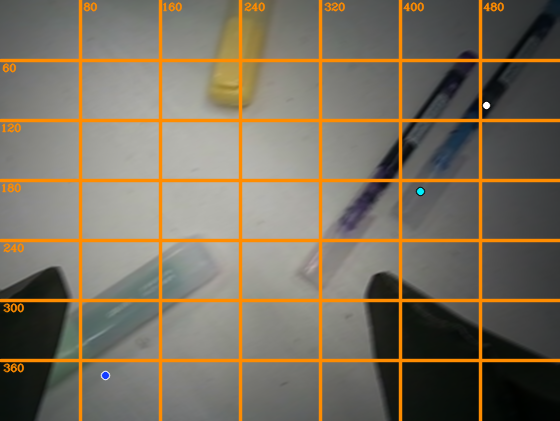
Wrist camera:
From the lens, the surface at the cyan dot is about twenty-eight centimetres away.
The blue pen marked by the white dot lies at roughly twenty-nine centimetres from the camera.
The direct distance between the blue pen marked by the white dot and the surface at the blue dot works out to twenty-three centimetres.
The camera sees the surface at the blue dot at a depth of twenty-seven centimetres.
